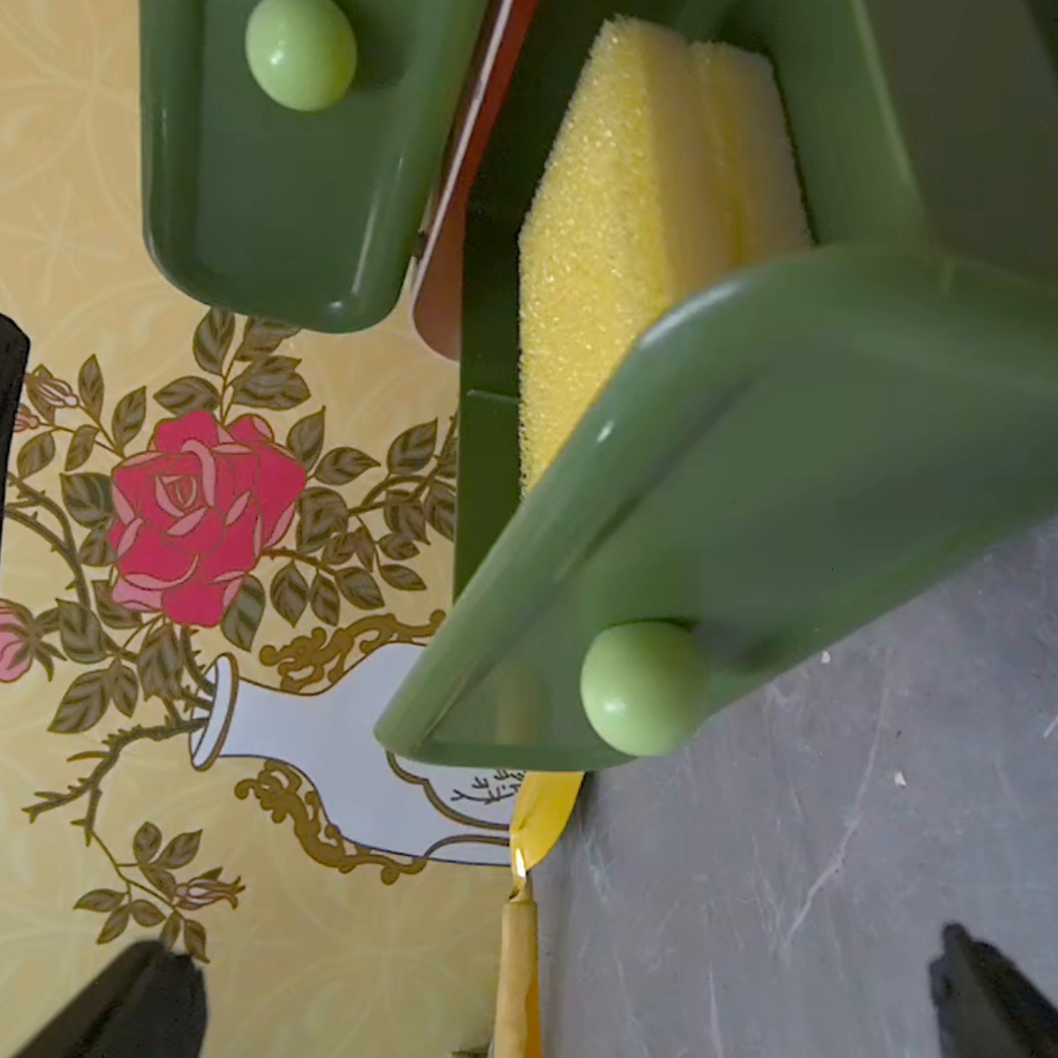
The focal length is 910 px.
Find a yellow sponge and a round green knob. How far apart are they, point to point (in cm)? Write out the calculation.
Yellow sponge: at (666, 193), depth ≈ 18.6 cm
Round green knob: at (299, 37), depth ≈ 19.6 cm
Offset in the image plane ≈ 8.5 cm
Depth offset = 19.6 - 18.6 = 1.0 cm
Total distance = √(offset in the image plane² + depth offset²) = √(8.5² + 1.0²) = 8.6 cm
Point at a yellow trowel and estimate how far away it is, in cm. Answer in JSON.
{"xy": [541, 810], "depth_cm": 45.0}
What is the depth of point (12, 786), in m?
0.536
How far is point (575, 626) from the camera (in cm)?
16.1
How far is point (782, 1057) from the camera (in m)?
0.271
